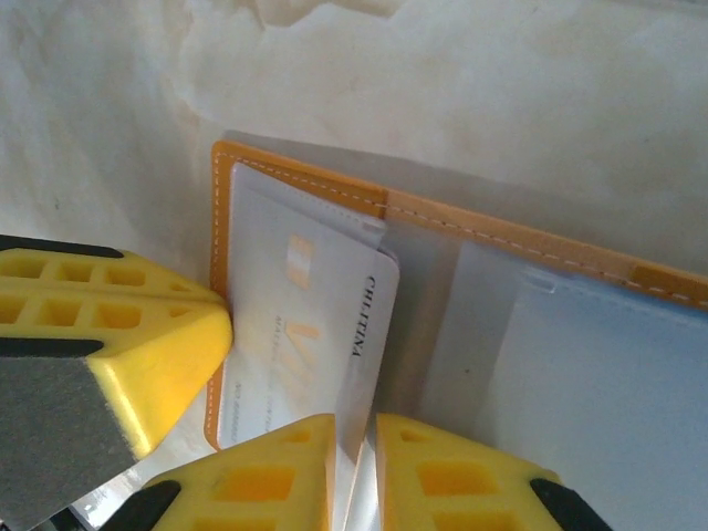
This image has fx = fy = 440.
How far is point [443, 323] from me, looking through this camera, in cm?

8.9

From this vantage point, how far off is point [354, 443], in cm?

9.8

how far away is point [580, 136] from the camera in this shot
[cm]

7.2

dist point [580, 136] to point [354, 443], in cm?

7.7

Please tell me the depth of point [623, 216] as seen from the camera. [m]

0.071

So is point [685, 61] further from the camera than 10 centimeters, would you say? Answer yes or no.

no

